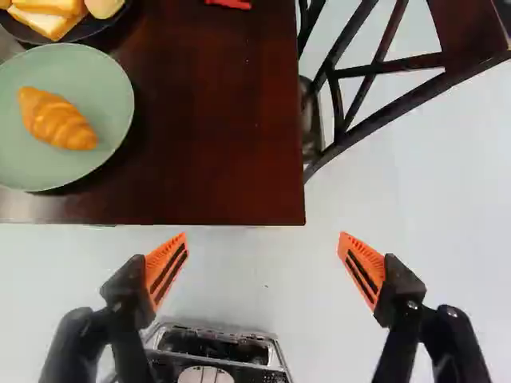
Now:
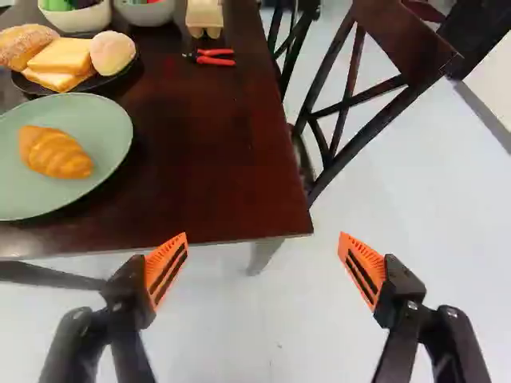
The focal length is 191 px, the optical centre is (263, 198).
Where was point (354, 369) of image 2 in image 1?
[326, 312]
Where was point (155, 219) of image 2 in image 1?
[161, 198]
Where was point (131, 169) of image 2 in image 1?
[135, 143]
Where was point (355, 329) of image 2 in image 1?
[334, 283]
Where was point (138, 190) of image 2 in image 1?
[144, 167]
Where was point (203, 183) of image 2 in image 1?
[206, 164]
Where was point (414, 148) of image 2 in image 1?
[441, 117]
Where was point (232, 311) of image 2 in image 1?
[230, 257]
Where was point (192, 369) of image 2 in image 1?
[194, 297]
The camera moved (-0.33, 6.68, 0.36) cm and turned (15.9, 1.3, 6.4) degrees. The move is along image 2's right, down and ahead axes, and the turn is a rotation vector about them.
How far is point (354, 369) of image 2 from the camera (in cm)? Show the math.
Same point in image 1: (326, 312)
Lens distortion: too large to triangulate
Estimated depth ≈ 77.9 cm
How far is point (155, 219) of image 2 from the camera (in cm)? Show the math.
Same point in image 1: (161, 198)
Lens distortion: small
With the camera's turn undone = (161, 198) rotated by (-15.9, -1.3, -6.4) degrees = (154, 265)
Shift in y = 265 - 219 = 46 px
Pixels from centre = 265 - 198 = 67 px
Depth = (focal length * move down - pixels from centre * move ahead) / shift = (191 * 6.68 - 67 * 0.36) / 46 = (1275.88 - 24.12) / 46 = 1251.76 / 46 = 27.2 cm
